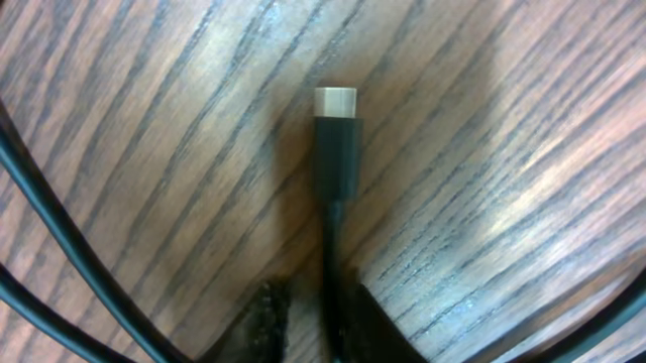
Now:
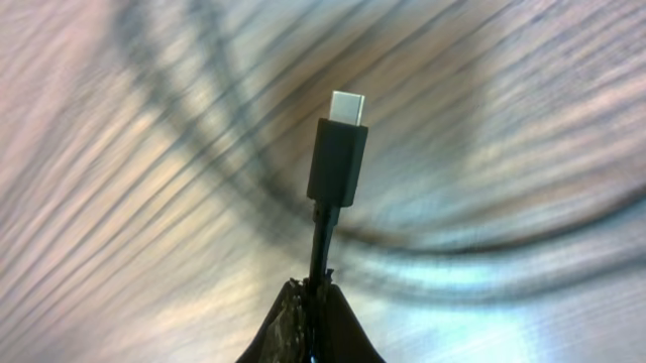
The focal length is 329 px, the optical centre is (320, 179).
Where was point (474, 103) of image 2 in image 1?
[401, 219]
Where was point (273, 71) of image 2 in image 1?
[148, 250]
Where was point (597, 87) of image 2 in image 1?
[537, 160]
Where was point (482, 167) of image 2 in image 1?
[444, 288]
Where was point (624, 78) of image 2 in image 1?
[563, 142]
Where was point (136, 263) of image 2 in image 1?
out of view
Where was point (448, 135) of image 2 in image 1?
[386, 263]
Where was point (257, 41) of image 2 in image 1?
[119, 224]
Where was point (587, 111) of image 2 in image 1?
[540, 189]
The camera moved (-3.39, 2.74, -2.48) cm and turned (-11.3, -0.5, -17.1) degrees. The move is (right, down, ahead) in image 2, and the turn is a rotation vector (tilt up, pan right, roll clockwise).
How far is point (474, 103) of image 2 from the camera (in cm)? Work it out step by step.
In image 1: (401, 219)
Lens distortion: small
Without the rotation = (401, 219) rotated by (11.3, 0.5, 17.1) degrees = (397, 177)
Parallax in x = 397 - 474 = -77 px
Pixels from centre = 397 - 320 = 77 px
Depth = (focal length · move right - pixels from centre · move ahead) / parallax = (329 · (-3.39) - 77 · (-2.48)) / (-77) = (-1115.31 - (-190.96)) / (-77) = -924.35 / (-77) = 12.0 cm
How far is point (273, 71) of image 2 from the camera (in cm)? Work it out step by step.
In image 1: (148, 250)
Lens distortion: small
Without the rotation = (148, 250) rotated by (11.3, 0.5, 17.1) degrees = (149, 133)
Parallax in x = 149 - 273 = -124 px
Pixels from centre = 149 - 320 = -171 px
Depth = (focal length · move right - pixels from centre · move ahead) / parallax = (329 · (-3.39) - (-171) · (-2.48)) / (-124) = (-1115.31 - 424.08) / (-124) = -1539.39 / (-124) = 12.4 cm
